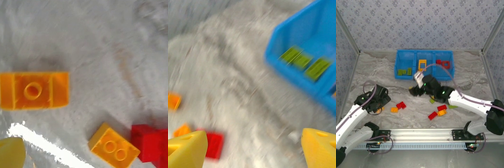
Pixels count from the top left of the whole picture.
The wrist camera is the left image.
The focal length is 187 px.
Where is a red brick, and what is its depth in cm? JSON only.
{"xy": [157, 143], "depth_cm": 19.9}
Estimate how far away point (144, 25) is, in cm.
21.9
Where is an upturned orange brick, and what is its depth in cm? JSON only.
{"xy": [33, 90], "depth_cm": 16.0}
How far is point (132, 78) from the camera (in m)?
0.22
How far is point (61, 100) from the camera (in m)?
0.17
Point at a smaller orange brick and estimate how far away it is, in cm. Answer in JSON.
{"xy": [114, 141], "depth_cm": 20.0}
